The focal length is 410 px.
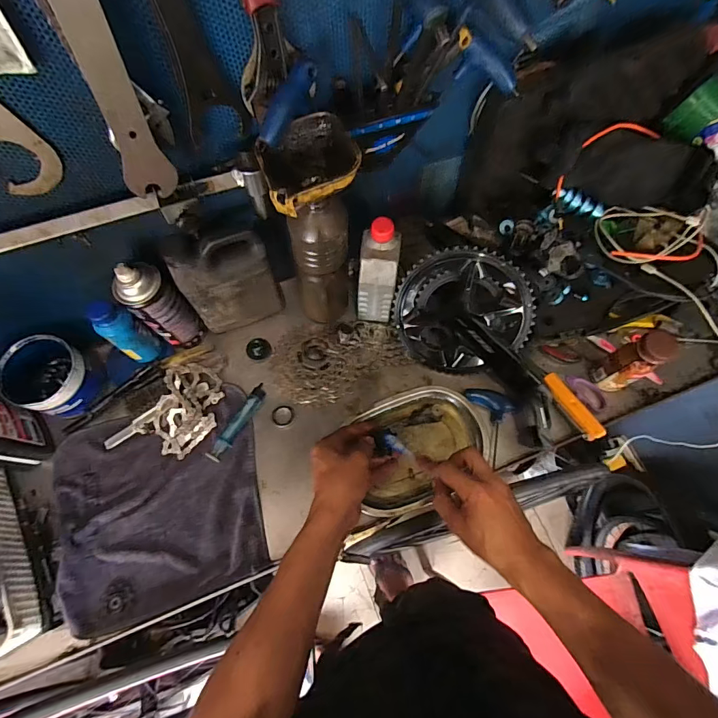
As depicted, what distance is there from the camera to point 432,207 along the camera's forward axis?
70.1 centimetres

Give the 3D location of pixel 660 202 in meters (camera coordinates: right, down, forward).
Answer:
(0.492, -0.255, 0.664)

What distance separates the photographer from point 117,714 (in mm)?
1056

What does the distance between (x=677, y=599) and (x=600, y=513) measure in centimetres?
47.6

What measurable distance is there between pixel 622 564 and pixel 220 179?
1.08 metres

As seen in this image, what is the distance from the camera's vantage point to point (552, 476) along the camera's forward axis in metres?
1.28

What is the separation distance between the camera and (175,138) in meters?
0.41

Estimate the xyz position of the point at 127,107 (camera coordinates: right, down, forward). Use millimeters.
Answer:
(-202, -219, 355)

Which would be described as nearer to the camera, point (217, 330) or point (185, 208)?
point (185, 208)

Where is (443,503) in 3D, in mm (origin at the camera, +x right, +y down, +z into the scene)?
(98, 167, 471)

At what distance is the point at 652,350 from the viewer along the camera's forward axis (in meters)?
0.51

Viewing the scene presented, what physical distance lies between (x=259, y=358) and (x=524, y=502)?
1.07 metres

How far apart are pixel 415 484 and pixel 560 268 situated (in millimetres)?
388

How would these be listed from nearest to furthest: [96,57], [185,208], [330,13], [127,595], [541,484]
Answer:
[96,57] < [330,13] < [185,208] < [127,595] < [541,484]

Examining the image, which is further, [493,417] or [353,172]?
[493,417]

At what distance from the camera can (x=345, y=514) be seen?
43.5 centimetres

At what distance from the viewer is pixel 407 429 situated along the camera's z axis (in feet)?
2.00

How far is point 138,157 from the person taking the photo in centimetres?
38.8

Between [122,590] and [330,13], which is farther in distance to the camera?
[122,590]

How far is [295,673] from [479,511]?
23.1 centimetres

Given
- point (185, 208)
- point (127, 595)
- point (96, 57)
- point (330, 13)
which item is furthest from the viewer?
point (127, 595)

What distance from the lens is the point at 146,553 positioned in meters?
0.55

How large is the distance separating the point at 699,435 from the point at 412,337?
703 mm
